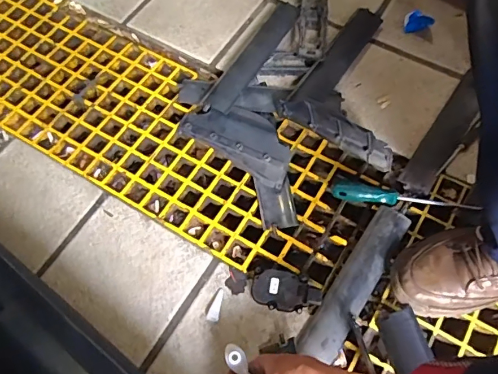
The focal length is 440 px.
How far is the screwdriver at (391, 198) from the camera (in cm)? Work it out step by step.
Edge pixels: (334, 182), (481, 209)
Physical span across the line of sight ≈ 22.6 cm
Span in the image = √((481 - 334)² + (209 - 182)²) = 149 px
Distance from the camera = focal length × physical span / span in the image = 440 × 22.6 / 149 = 66.7 cm
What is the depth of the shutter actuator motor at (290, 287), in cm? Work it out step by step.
Edge pixels: (251, 283), (322, 299)
Physical span across the line of sight ≈ 10.0 cm
Span in the image = √((322 - 251)² + (299 - 283)²) = 73 px
Distance from the camera = focal length × physical span / span in the image = 440 × 10.0 / 73 = 60.3 cm
